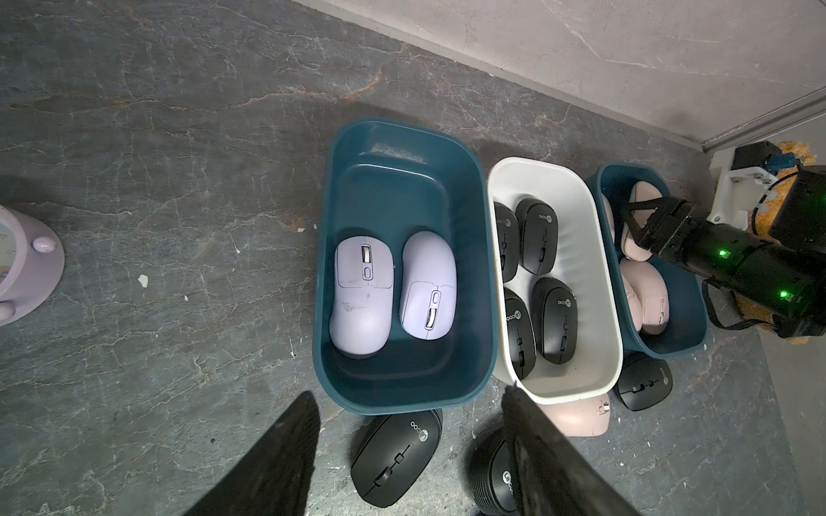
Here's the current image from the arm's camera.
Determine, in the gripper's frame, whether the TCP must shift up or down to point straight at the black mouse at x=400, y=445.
Down.
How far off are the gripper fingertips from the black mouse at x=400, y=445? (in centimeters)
Around 19.8 cm.
